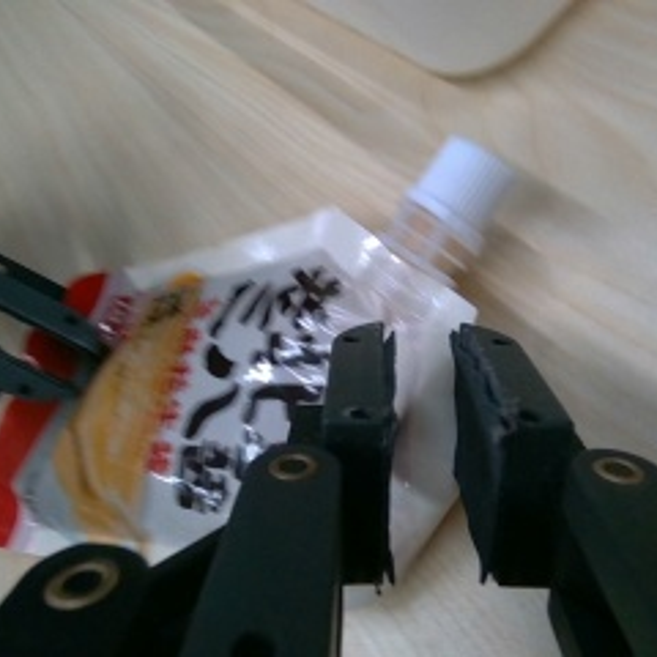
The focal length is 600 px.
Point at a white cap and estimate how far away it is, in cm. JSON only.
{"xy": [469, 179], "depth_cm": 13.0}
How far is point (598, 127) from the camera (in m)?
0.139
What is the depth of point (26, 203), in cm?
26.9
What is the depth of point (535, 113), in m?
0.149
